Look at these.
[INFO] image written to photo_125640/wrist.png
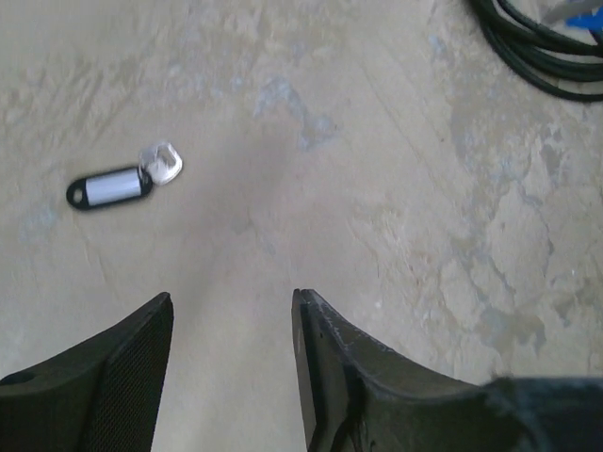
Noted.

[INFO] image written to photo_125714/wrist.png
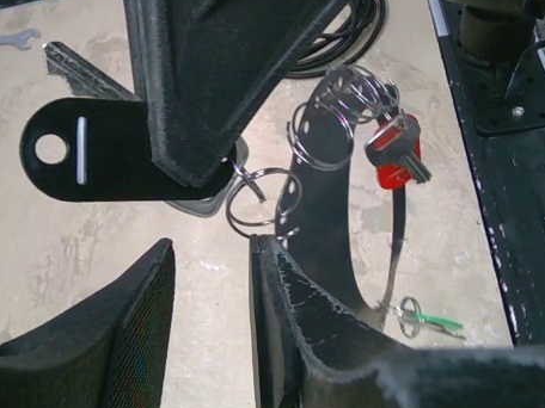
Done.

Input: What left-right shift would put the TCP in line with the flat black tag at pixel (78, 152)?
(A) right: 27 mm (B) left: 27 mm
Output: B
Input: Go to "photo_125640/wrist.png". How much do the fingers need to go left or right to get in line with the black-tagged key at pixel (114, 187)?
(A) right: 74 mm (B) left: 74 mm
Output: B
